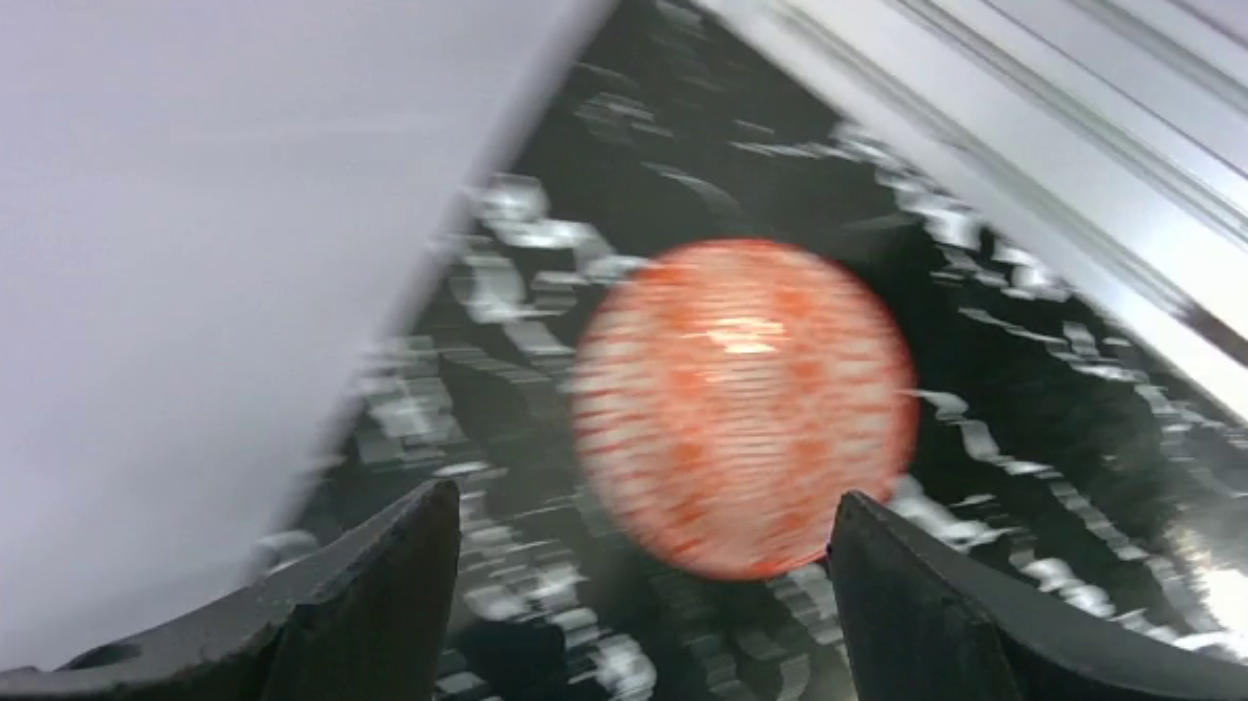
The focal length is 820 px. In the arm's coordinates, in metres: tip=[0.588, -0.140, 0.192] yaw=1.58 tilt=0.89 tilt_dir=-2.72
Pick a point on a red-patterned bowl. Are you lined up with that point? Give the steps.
Red-patterned bowl: at (745, 378)
Spot straight below the gripper: (837, 430)
Offset right in the image ≈ -0.038 m
Offset up in the image ≈ 0.016 m
Image right, in the arm's axes = (cos(yaw), sin(yaw)) = (cos(1.58), sin(1.58)) = (-0.009, 1.000)
Image up, in the arm's axes = (-sin(yaw), cos(yaw)) = (-1.000, -0.009)
Move = offset right × image right + offset up × image up = -0.038 × (-0.009, 1.000) + 0.016 × (-1.000, -0.009) = (-0.016, -0.038) m
Target = tip + move = (0.588, -0.140) + (-0.016, -0.038) = (0.572, -0.178) m
Length of the move = √((-0.016)² + (-0.038)²) = 0.041 m
Lined up (within 0.02 m)? 0.041 ≥ 0.02, so no
